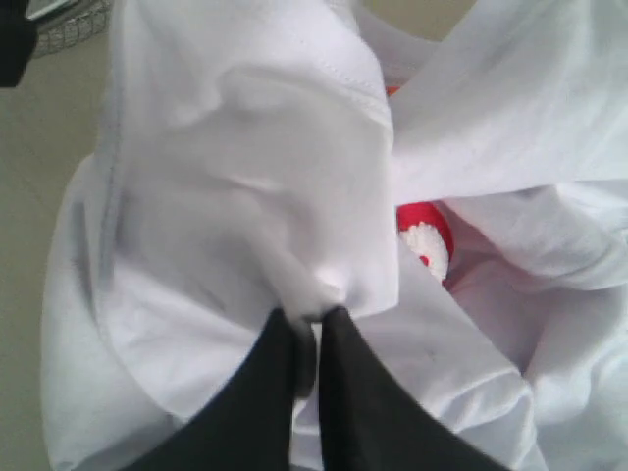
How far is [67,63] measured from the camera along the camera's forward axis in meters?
0.232

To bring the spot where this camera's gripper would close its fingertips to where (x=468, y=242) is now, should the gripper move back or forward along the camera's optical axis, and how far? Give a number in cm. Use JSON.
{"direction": "forward", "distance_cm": 7.9}

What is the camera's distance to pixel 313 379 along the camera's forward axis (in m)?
0.102

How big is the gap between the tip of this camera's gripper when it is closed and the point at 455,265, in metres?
0.103

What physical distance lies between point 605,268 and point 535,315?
1.28 inches

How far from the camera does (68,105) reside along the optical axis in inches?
8.93

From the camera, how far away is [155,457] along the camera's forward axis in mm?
61

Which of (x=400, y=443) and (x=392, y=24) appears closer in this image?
(x=400, y=443)

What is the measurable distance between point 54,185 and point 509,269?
19.8 cm

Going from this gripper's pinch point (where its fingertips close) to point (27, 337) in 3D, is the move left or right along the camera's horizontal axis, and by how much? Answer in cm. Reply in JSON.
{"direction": "left", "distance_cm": 11.8}

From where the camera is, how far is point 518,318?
189mm

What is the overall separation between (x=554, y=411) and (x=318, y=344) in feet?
0.403

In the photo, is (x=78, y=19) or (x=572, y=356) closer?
(x=572, y=356)

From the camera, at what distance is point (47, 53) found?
233 millimetres

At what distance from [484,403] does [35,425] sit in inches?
6.79

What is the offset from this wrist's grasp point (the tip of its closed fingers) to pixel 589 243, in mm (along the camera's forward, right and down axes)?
(47, 95, -23)

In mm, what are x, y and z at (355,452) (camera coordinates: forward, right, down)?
(63, 6, 31)

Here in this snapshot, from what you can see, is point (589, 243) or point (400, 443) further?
point (589, 243)

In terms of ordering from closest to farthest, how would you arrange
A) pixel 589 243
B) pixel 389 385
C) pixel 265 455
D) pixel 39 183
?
pixel 265 455 → pixel 389 385 → pixel 589 243 → pixel 39 183

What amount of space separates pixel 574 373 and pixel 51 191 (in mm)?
223

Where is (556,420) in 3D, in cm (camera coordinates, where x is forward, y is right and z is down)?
(17.8, 8.9, 7.4)

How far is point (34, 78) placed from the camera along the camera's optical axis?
0.759 ft

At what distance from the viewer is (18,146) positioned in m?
0.224

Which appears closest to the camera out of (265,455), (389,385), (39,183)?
(265,455)

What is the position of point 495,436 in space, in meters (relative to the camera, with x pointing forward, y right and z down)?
(0.160, 0.060, 0.072)

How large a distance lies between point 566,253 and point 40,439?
0.213m

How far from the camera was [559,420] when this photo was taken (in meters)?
0.179
